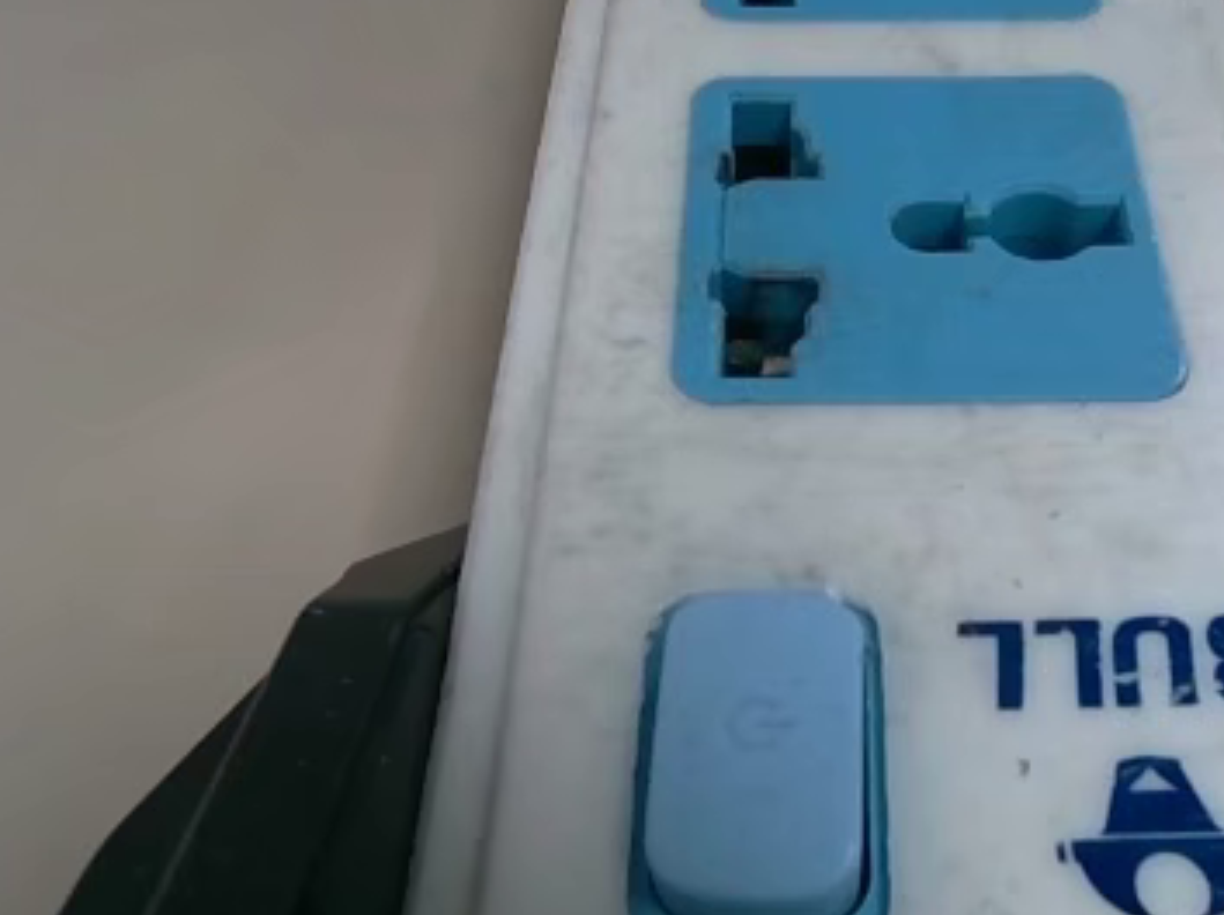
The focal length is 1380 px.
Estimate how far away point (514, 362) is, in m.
0.09
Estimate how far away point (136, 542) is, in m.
0.11
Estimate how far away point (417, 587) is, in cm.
8.1
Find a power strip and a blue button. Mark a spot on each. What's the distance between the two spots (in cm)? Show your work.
Power strip: at (958, 830), depth ≈ 6.7 cm
Blue button: at (757, 729), depth ≈ 6.8 cm
Gap across the image ≈ 1.1 cm
Depth gap = 6.8 − 6.7 = 0.1 cm
Straight-line distance = √(gap across the image² + depth gap²) = √(1.1² + 0.1²) = 1.1 cm
